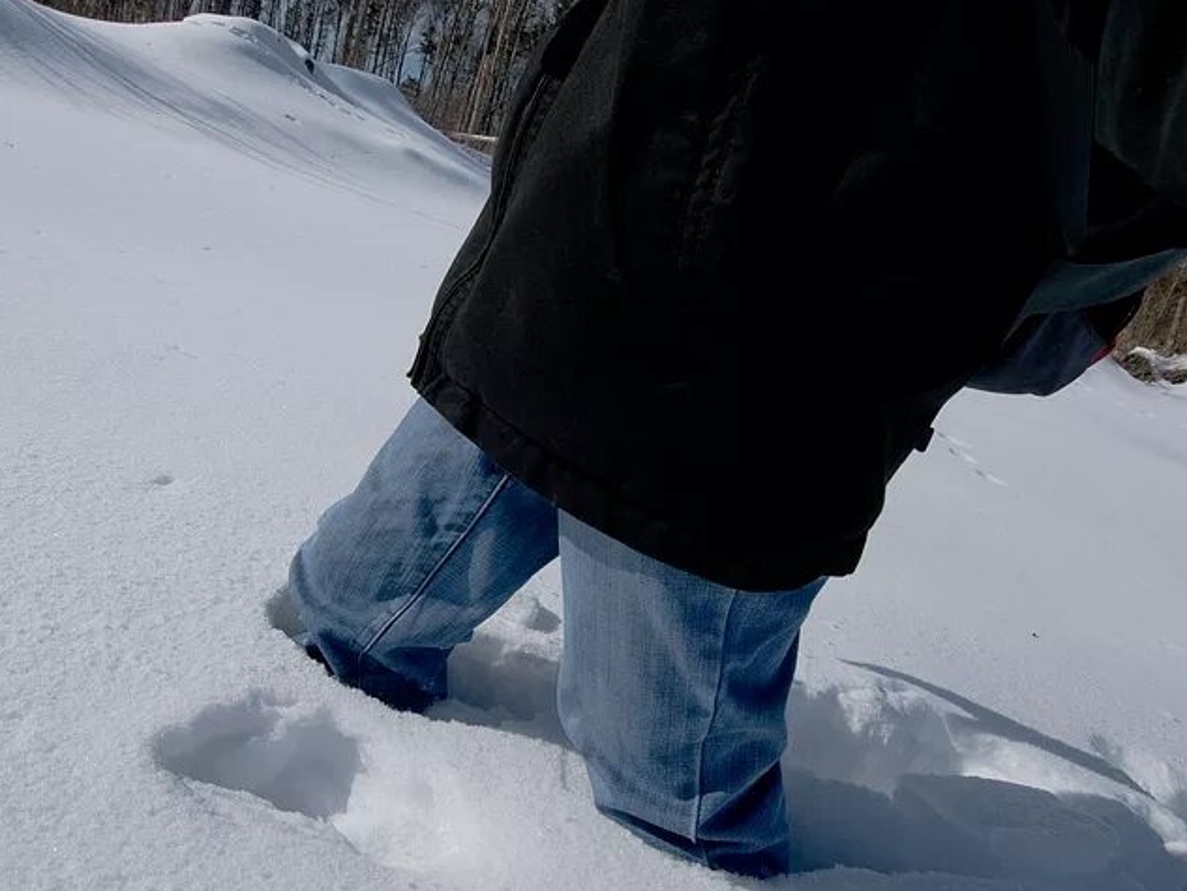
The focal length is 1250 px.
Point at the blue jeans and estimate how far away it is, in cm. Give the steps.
Position in the image: (619, 655)
Opposite edges: (338, 505), (781, 775)
Apparent size = sqrt((781 - 338)^2 + (775 - 505)^2) = 519 px
True size ≈ 43.9 cm
Depth = focal length * true size / apparent size = 1250 * 43.9 / 519 = 105.7 cm
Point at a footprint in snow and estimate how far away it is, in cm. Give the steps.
Position in the image: (327, 781)
Opposite edges: (169, 728), (477, 837)
Apparent size = sqrt((477 - 169)^2 + (837 - 728)^2) = 327 px
True size ≈ 27.8 cm
Depth = focal length * true size / apparent size = 1250 * 27.8 / 327 = 106.3 cm
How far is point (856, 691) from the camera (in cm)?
142.1
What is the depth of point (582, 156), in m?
0.863
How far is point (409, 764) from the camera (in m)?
1.077
